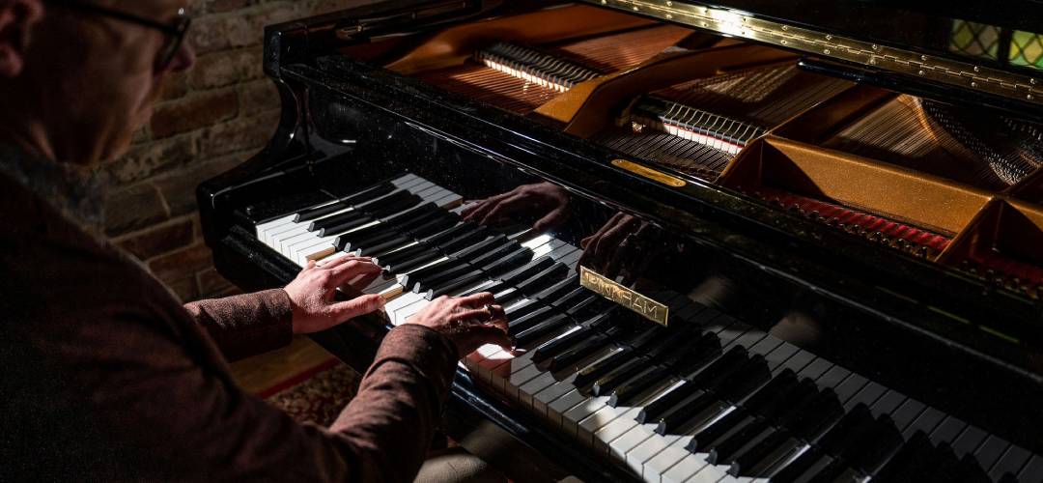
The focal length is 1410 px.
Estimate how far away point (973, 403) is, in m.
1.374
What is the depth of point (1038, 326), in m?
1.334
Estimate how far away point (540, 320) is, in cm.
167.5
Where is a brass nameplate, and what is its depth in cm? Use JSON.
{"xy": [624, 297], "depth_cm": 159.0}
